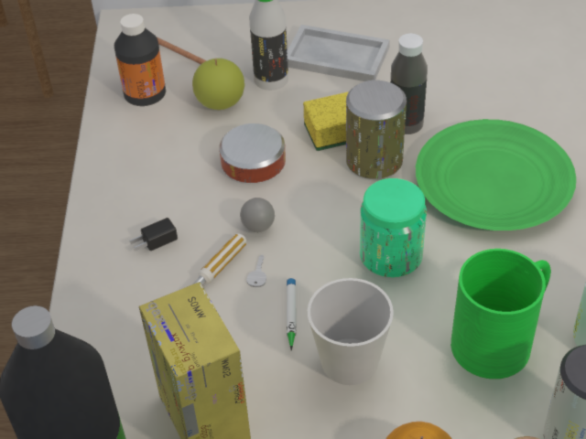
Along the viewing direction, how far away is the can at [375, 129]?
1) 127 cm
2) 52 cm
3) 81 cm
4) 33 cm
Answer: 1
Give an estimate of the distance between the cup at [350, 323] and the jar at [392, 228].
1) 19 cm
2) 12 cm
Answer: 2
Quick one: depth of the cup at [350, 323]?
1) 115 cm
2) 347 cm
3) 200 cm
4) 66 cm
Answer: 1
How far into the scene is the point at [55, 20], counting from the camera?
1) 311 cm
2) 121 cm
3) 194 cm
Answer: 1
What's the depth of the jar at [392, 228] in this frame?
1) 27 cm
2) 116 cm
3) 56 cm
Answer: 2
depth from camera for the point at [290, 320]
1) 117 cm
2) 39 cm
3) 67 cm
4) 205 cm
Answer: 1
